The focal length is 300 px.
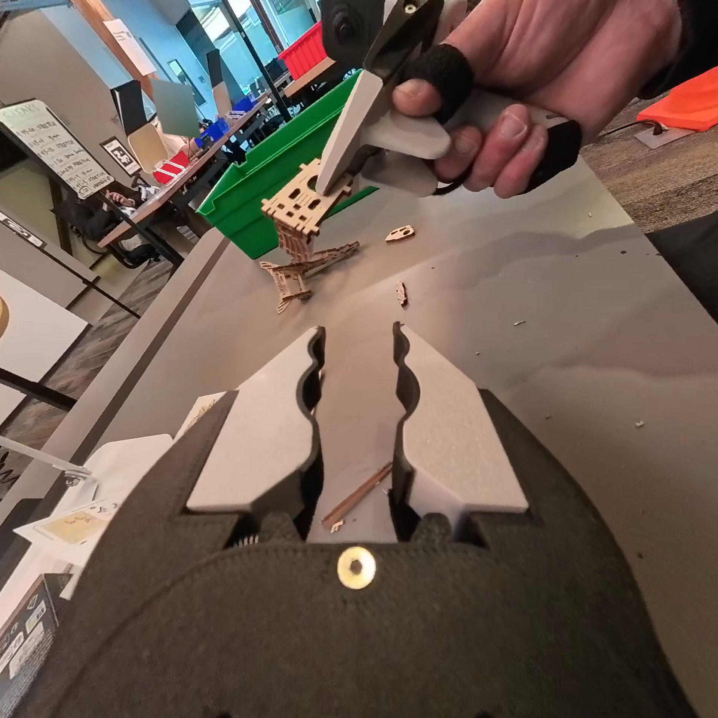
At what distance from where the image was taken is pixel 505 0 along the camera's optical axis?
0.484ft

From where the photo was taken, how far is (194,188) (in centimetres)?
225.2

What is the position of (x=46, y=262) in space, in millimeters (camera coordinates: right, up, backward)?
(-4233, 1305, -4082)

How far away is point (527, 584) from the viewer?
47 mm

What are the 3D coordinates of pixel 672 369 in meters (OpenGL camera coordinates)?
(0.145, -0.005, -0.139)

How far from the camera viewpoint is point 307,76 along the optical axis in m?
1.342

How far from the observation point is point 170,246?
2284mm

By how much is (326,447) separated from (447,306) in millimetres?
138

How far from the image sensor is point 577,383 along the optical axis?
15.6cm

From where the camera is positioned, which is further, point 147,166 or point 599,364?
point 147,166

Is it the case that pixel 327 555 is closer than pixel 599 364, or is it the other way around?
pixel 327 555

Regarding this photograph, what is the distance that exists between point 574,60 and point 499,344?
0.518 ft

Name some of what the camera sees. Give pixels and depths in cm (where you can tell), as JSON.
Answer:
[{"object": "thin stick", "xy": [357, 493], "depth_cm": 17.4}, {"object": "partly built wooden model", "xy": [299, 209], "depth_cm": 16.4}, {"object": "green bin", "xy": [272, 186]}]

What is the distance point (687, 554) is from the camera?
10.6 centimetres

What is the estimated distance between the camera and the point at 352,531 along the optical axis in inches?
6.57

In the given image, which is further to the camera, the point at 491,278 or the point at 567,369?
the point at 491,278

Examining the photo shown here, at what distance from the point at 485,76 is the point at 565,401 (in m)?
0.183

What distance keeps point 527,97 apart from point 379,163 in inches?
3.75
